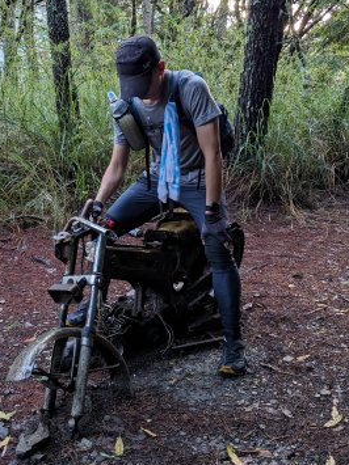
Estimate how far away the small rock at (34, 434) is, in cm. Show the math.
Opposite edges: (46, 420), (18, 458)
Real size ≈ 21.4 cm
Size in the image = sqrt((46 - 18)^2 + (458 - 420)^2) = 47 px
Focal length ≈ 540 px
Distance = focal length * real size / size in the image = 540 * 21.4 / 47 = 245.9 cm
